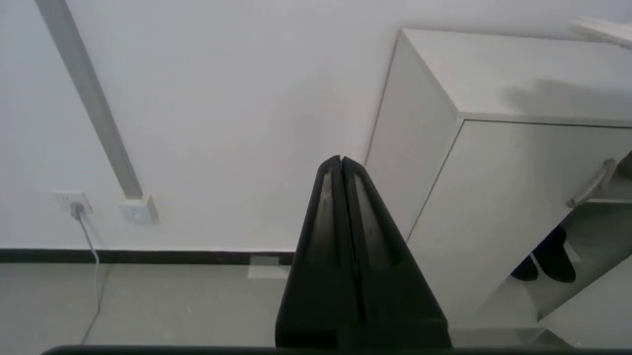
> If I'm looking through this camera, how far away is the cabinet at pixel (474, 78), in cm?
~40.3 cm
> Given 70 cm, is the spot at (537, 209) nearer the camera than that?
yes
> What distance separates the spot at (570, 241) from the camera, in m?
~0.747 m
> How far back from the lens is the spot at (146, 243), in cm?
~91.4 cm
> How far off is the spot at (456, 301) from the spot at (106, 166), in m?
~0.823 m
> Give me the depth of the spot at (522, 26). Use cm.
~55.7 cm
